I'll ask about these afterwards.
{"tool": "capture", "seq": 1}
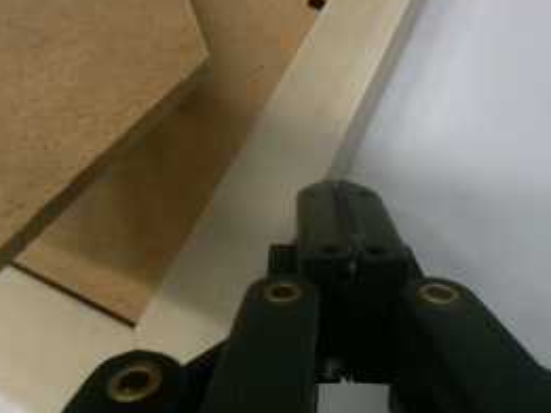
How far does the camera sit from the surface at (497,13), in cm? About 14.6 cm
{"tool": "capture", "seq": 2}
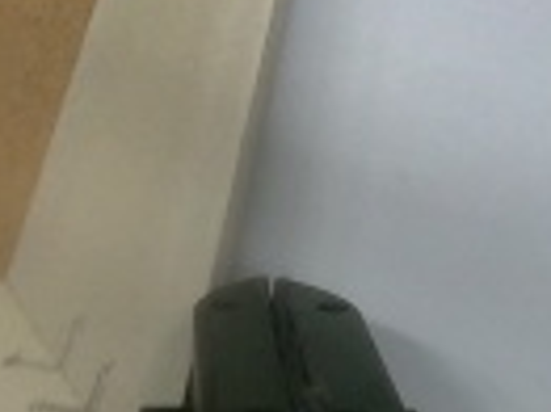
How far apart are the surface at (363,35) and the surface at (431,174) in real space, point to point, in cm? About 3.0 cm
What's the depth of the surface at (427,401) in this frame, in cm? About 13.9 cm
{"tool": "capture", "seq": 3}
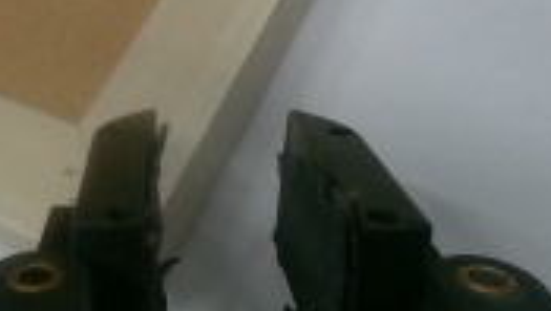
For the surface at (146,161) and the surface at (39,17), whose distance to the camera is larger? The surface at (39,17)
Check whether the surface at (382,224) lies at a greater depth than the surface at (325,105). No
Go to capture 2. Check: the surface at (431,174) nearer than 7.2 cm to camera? No
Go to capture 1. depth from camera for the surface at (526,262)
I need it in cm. About 10.9 cm
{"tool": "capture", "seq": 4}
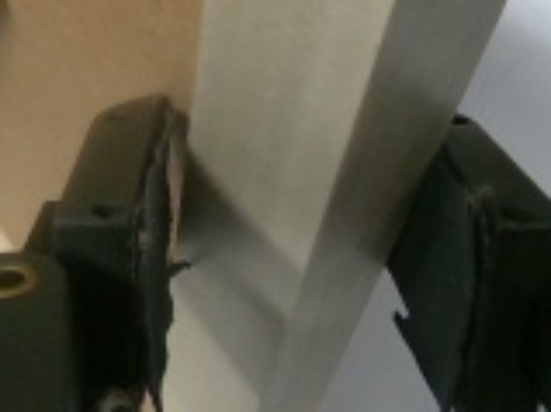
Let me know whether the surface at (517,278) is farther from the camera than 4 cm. Yes
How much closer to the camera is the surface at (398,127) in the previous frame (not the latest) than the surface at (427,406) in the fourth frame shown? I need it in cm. 6.0 cm
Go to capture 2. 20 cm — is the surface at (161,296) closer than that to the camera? Yes
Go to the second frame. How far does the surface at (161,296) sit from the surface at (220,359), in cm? About 3.4 cm
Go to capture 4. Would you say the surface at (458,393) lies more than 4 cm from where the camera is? Yes
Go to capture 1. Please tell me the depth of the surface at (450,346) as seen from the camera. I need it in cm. About 6.0 cm
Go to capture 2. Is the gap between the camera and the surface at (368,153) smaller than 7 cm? No
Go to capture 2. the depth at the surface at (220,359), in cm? About 8.8 cm
